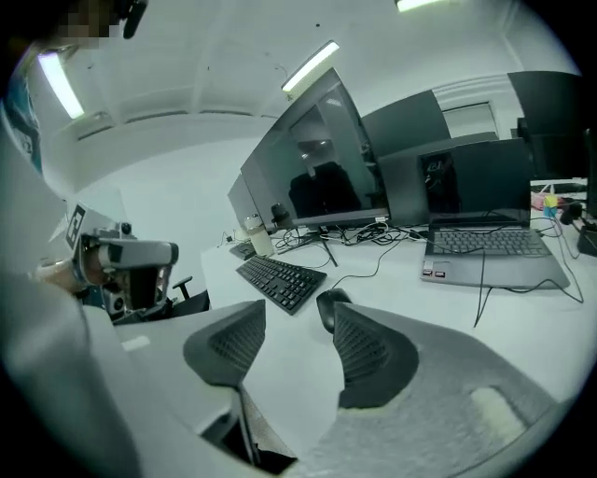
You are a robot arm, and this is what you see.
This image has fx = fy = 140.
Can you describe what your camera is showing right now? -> I'm looking through a wide-angle lens at a white desk in a bright room with white walls and ceiling lights. Computer equipment and tangled cables are spread over the desk, including a large dark screen. My two dark gripper fingers are at the bottom of the view.
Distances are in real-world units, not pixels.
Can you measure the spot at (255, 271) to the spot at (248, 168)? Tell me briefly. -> The distance is about 462 millimetres.
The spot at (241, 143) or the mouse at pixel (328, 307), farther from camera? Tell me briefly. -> The spot at (241, 143) lies farther out.
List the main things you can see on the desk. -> Monitor, laptop, keyboard, mouse, bottle, cables
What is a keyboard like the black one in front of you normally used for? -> It is used for typing text and commands into a computer.
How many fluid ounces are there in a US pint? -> There are 16 US fluid ounces in a US pint.
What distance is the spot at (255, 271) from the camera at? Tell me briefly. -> 500 millimetres from the camera.
